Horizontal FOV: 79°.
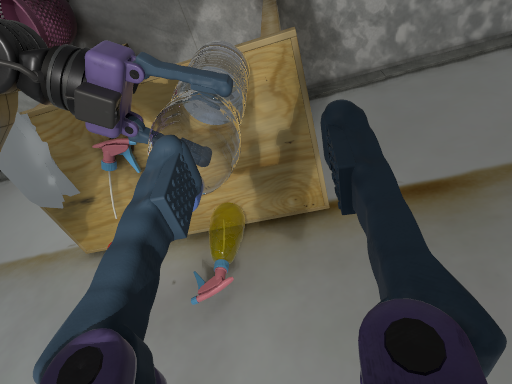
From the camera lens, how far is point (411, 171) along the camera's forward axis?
75.5 cm

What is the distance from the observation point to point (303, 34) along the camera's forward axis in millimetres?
1147

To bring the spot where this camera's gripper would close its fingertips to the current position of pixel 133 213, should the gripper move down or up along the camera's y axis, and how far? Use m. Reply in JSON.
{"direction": "down", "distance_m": 0.026}

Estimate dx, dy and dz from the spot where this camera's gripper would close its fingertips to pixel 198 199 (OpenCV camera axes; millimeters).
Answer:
(-45, 24, 106)

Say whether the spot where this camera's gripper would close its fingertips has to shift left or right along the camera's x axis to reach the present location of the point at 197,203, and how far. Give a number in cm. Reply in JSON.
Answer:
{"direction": "left", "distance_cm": 4.6}

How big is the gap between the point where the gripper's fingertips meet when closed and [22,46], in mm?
291

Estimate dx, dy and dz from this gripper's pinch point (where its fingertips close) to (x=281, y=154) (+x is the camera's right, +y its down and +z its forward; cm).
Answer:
(5.2, -5.9, 50.3)

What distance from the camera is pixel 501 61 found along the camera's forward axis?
3.361 ft

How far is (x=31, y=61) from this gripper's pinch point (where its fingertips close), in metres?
0.27

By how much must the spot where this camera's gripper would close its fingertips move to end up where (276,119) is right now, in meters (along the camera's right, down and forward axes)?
(0.039, -0.120, 0.453)

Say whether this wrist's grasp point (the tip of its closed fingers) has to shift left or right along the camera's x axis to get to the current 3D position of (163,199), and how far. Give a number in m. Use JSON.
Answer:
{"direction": "left", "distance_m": 0.032}

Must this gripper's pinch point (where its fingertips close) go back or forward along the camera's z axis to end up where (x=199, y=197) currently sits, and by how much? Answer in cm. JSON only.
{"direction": "forward", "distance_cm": 10.8}

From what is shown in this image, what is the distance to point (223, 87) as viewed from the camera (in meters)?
0.30

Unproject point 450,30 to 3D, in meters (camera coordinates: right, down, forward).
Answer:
(0.710, -0.590, 1.125)

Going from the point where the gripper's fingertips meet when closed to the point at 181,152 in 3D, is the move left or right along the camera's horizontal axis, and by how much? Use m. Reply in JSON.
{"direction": "left", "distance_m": 0.031}

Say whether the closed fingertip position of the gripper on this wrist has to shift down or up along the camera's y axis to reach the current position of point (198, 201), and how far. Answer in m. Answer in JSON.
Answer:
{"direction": "down", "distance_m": 0.026}

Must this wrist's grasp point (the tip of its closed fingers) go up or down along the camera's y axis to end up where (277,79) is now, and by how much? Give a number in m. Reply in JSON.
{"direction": "up", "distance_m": 0.179}
